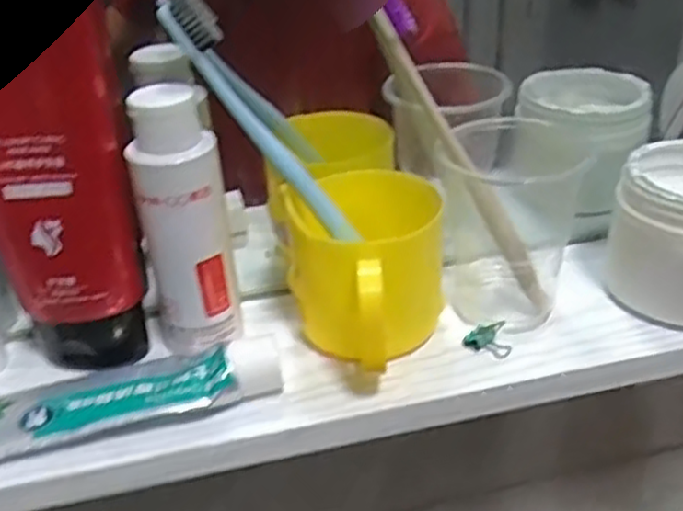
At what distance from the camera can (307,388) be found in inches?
13.10

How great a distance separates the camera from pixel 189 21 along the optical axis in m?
0.303

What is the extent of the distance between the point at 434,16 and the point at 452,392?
522 millimetres

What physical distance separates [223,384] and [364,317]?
0.068 meters

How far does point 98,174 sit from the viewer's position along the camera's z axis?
0.308m

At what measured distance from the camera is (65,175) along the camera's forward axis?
0.301 m

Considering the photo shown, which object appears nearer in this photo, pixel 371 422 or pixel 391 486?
pixel 371 422

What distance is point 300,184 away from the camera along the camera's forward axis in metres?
0.326

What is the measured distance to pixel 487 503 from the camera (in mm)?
586

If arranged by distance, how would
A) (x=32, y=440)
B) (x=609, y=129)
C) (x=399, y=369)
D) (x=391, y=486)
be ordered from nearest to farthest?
1. (x=32, y=440)
2. (x=399, y=369)
3. (x=609, y=129)
4. (x=391, y=486)

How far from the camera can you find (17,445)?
0.301 m

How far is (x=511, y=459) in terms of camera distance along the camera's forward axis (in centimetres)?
57.2

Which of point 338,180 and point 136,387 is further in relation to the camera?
point 338,180

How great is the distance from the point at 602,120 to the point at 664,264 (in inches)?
4.27

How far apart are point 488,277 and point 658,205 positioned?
0.317ft

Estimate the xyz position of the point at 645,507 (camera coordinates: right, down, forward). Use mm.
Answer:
(256, 213, 616)

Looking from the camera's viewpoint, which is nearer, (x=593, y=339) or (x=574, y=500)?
(x=593, y=339)

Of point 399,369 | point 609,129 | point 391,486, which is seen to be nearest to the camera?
point 399,369

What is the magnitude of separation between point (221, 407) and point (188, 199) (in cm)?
9.0

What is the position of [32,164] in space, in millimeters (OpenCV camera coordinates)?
(-126, -37, 299)

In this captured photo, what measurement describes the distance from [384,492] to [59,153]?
0.391 metres

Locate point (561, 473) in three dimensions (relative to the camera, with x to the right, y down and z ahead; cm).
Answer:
(17.3, 17.3, 57.8)

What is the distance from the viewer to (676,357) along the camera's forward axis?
343 millimetres
